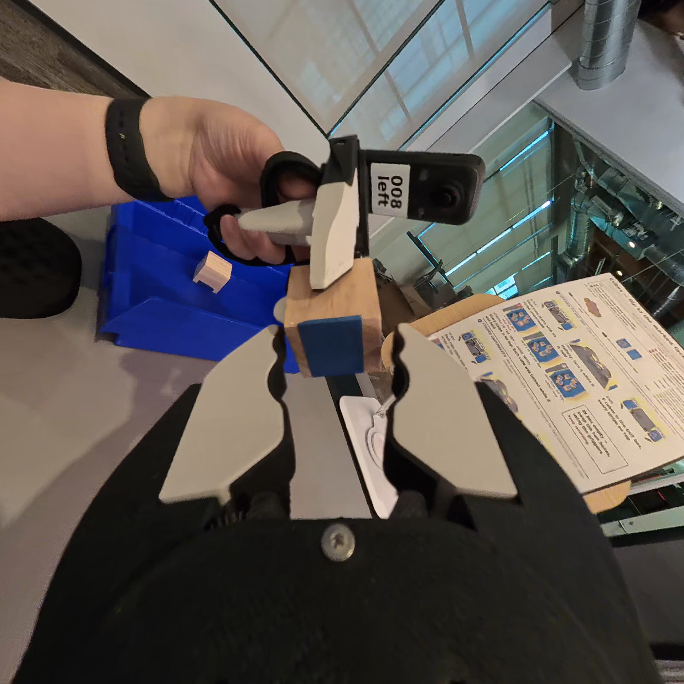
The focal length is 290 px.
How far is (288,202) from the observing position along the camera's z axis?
15.2 cm

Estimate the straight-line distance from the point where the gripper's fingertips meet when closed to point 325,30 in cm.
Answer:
302.4

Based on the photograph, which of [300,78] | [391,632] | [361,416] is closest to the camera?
[391,632]

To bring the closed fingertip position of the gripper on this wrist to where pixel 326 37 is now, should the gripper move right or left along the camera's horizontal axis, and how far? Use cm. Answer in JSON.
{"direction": "left", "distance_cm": 11.5}

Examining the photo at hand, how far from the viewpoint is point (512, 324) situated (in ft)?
1.549

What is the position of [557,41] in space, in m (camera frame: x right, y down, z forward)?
(1.907, -2.660, 2.537)

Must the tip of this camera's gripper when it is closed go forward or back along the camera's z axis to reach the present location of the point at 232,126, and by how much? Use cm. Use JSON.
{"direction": "forward", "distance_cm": 3.3}

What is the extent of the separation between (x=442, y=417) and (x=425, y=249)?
491.8 centimetres

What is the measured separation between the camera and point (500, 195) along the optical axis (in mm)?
4216

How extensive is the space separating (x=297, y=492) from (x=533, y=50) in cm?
408.1

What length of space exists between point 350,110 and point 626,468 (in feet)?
10.529

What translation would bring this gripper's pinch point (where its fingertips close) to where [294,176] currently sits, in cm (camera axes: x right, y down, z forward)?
(-2.4, -8.2, 0.7)

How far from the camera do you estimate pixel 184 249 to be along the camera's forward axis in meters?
0.443

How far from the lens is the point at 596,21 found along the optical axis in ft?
6.679

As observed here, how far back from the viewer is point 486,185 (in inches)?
153.07

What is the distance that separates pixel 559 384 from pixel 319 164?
3097 mm

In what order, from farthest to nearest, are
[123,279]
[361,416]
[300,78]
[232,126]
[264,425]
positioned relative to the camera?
[300,78] > [361,416] > [123,279] > [232,126] > [264,425]

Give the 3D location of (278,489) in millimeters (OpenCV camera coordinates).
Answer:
(-17, 39, 75)

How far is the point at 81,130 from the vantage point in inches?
7.46

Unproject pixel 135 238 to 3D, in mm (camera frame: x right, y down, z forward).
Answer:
(-284, -142, 395)

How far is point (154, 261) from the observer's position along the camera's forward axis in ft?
1.306

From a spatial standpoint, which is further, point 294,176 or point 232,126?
point 232,126

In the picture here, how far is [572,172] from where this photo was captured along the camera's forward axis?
151.29 inches

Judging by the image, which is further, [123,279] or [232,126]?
[123,279]

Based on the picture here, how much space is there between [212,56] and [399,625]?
2.948m

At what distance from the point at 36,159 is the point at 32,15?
2684 millimetres

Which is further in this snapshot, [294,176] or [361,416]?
[361,416]
